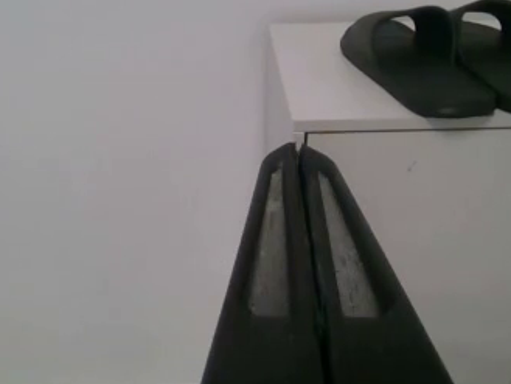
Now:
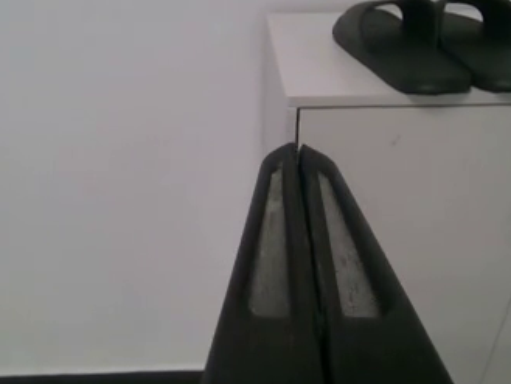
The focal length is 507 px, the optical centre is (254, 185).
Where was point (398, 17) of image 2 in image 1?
[410, 29]
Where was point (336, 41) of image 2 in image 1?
[345, 56]
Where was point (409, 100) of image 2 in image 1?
[427, 123]
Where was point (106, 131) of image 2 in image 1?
[99, 146]
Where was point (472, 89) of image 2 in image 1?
[496, 111]
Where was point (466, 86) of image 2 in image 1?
[490, 108]
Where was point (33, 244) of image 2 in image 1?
[24, 264]
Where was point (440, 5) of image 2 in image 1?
[456, 16]
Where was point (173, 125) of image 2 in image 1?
[170, 140]
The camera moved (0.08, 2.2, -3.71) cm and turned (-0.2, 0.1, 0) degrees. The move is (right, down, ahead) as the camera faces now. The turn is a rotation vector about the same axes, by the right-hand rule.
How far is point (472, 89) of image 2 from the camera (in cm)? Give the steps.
Same point in image 1: (496, 111)
Lens distortion: small
With the camera's turn undone = (496, 111) rotated by (0.2, -0.1, 0) degrees = (495, 109)
Parallax in x = 495 − 472 = 23 px
Pixels from centre = 495 − 254 = 241 px
Depth = (focal length × move right − pixels from centre × move ahead) / parallax = (507 × 0.08 − 241 × (-3.71)) / 23 = (40.56 − (-894.11)) / 23 = 934.67 / 23 = 40.6 cm
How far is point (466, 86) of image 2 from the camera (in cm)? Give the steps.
Same point in image 1: (490, 108)
Lens distortion: small
With the camera's turn undone = (490, 108) rotated by (0.2, -0.1, 0) degrees = (489, 106)
Parallax in x = 489 − 466 = 23 px
Pixels from centre = 489 − 254 = 235 px
Depth = (focal length × move right − pixels from centre × move ahead) / parallax = (507 × 0.08 − 235 × (-3.71)) / 23 = (40.56 − (-871.85)) / 23 = 912.41 / 23 = 39.7 cm
